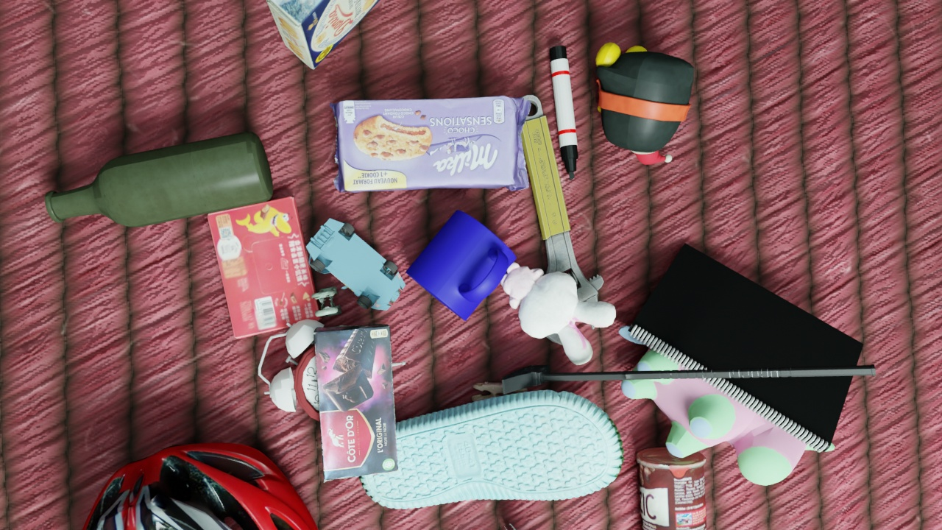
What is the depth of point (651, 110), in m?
0.666
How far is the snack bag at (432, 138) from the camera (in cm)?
70.5
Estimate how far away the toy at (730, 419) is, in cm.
71.4
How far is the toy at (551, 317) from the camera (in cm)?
70.8
